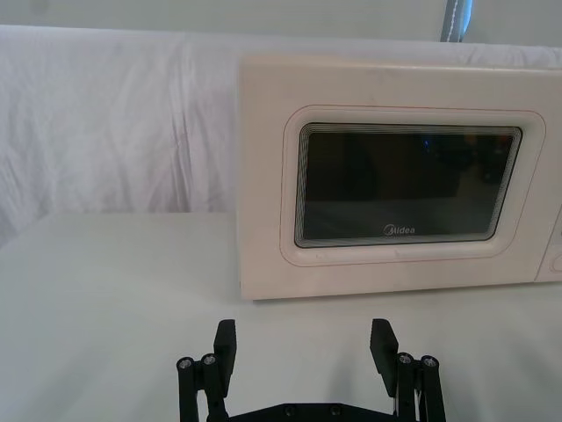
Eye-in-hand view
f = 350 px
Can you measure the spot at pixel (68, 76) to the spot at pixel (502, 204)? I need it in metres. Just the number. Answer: 0.674
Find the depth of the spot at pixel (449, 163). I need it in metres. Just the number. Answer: 0.346
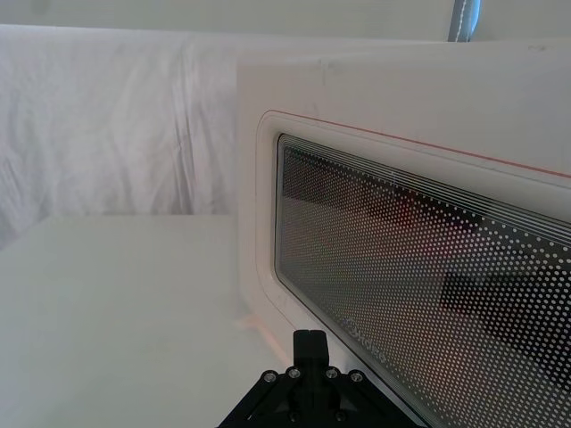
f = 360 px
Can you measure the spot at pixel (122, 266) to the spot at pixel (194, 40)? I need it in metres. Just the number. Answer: 0.384
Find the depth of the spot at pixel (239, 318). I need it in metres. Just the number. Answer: 0.370
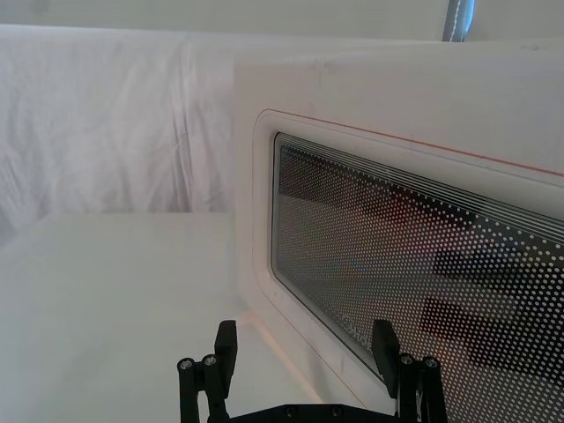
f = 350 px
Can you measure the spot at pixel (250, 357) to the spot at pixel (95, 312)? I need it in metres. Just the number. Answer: 0.180
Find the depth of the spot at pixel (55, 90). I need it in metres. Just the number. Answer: 0.589
